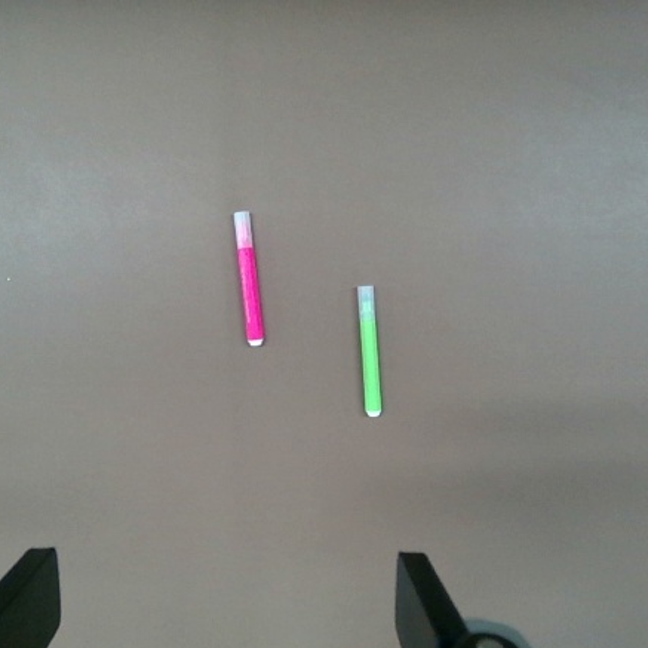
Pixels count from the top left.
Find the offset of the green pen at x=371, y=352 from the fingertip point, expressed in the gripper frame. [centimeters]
right: 11.4, up: 1.8 and forward: 41.7
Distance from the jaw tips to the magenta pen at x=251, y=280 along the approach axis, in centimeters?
42.4
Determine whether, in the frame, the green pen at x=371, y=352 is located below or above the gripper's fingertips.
above
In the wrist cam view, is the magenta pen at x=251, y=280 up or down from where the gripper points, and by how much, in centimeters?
up: 8.9
